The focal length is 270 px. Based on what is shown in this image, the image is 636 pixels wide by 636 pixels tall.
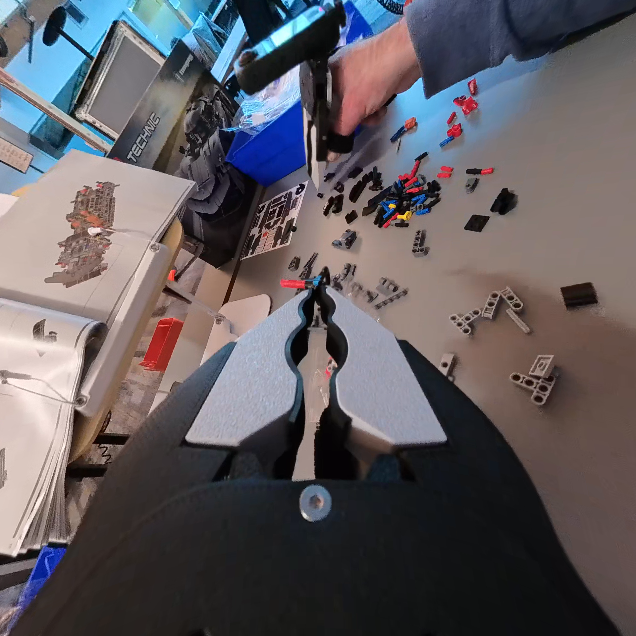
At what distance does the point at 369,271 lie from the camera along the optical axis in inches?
13.08

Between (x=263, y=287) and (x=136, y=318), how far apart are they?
8.11 inches

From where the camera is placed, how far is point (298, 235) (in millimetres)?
471

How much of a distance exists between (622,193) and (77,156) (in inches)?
24.98

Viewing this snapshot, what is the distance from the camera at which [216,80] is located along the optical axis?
0.612 metres

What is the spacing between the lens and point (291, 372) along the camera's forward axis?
0.082m

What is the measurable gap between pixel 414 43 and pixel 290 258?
29.6 cm

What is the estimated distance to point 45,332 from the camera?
27.5cm

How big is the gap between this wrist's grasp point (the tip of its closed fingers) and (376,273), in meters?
0.191

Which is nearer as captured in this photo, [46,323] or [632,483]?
[632,483]

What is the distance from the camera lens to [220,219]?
1.925 feet

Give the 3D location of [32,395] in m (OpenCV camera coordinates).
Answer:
(-0.290, 0.079, 0.271)

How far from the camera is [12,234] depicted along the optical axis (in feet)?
1.094

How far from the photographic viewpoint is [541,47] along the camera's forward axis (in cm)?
27.2

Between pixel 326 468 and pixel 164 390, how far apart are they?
459 mm

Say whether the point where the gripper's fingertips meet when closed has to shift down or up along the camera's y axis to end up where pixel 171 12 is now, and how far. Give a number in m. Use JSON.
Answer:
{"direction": "up", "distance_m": 5.498}

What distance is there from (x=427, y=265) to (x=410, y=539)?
276 mm

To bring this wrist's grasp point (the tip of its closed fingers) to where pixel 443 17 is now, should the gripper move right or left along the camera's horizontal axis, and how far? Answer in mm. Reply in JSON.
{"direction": "right", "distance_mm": 119}

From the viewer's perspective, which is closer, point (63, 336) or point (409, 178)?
point (63, 336)

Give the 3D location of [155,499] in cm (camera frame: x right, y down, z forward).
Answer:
(-3.2, 3.6, 5.3)

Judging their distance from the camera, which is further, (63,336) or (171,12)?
(171,12)

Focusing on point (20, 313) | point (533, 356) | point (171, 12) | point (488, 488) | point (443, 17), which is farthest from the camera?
point (171, 12)

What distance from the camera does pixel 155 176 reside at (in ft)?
1.309

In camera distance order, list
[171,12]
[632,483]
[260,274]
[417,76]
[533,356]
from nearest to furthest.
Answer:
[632,483], [533,356], [417,76], [260,274], [171,12]

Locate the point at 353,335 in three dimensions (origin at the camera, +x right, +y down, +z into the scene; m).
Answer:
(0.013, 0.006, 0.098)

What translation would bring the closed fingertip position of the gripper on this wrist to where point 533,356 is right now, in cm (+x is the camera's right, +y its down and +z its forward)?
(16.0, 4.4, 4.7)

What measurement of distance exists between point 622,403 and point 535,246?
129 millimetres
